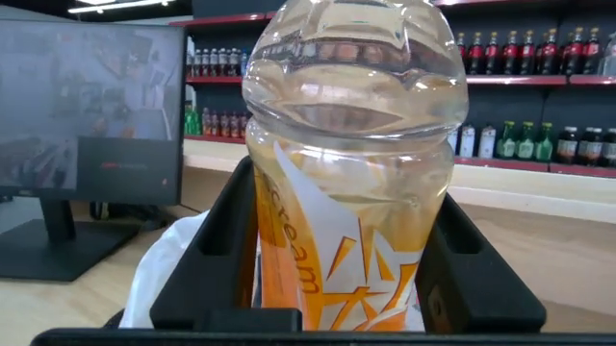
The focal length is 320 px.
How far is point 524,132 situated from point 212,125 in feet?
5.76

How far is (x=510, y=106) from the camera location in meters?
1.71

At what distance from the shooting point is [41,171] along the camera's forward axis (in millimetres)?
451

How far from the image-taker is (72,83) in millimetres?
444

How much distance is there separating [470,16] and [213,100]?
1.56m

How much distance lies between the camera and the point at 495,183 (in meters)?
0.35

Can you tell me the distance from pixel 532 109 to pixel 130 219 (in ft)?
6.26

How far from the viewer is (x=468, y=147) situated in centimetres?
168.7

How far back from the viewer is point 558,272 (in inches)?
15.48

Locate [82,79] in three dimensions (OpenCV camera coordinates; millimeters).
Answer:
(-317, -135, 442)

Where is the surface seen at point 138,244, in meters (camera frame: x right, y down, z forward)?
(-0.296, 0.121, 0.552)

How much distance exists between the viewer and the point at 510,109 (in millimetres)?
1710

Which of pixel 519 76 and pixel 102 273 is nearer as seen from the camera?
pixel 102 273

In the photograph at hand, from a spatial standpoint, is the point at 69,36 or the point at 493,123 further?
the point at 493,123

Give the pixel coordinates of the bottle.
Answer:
[351,192]

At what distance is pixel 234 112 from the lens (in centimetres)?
198.4

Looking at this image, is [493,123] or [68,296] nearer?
[68,296]

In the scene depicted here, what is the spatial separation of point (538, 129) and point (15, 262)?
6.801ft
